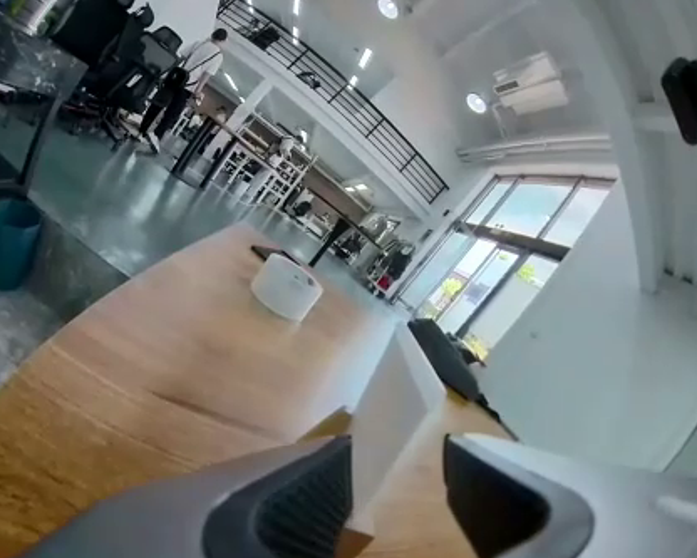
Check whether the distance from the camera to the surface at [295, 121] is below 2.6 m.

no

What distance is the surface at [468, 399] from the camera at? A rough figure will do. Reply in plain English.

I'd say 0.7 m.

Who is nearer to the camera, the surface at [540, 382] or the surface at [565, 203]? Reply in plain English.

It looks like the surface at [540, 382] is nearer.

